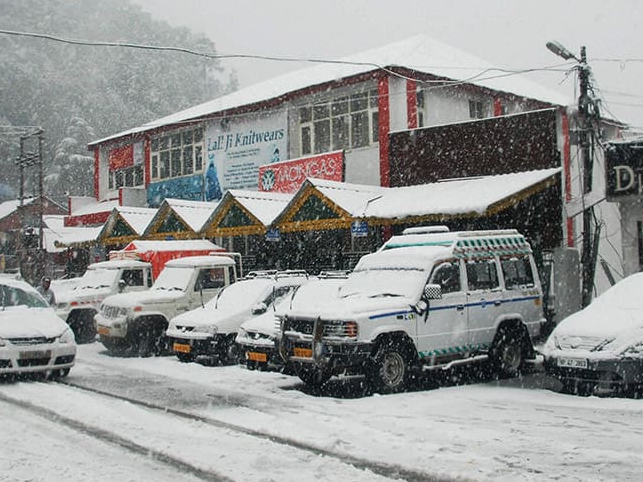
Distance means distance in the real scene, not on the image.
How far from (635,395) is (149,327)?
1028 centimetres

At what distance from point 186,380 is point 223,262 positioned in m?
5.65

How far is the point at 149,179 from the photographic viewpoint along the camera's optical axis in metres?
33.8

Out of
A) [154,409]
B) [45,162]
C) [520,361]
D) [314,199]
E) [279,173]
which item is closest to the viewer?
[154,409]

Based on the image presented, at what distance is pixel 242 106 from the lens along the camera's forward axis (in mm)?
27478

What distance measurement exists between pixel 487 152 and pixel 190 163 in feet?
49.3

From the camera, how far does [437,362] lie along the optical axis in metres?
11.5

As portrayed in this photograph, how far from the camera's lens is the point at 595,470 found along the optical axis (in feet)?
21.7

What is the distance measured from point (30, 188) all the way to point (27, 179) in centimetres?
110

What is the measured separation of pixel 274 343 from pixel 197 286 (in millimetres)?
5754

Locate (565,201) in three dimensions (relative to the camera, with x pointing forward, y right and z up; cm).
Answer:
(1860, 600, 97)

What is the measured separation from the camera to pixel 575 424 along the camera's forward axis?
28.5 feet

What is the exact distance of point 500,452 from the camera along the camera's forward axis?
7.36 m

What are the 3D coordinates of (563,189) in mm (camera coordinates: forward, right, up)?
(18643, 5965, 1270)

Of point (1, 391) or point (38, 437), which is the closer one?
point (38, 437)

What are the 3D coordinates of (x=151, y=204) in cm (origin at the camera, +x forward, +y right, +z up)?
(3343, -739, 160)

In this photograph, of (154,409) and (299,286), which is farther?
(299,286)

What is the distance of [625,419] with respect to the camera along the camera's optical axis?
894cm

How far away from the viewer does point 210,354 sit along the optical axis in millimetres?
14598

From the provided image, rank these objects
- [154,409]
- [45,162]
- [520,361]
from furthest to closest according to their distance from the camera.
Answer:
[45,162] > [520,361] > [154,409]

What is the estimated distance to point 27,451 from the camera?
7.58 m

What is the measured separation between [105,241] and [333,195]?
11959mm
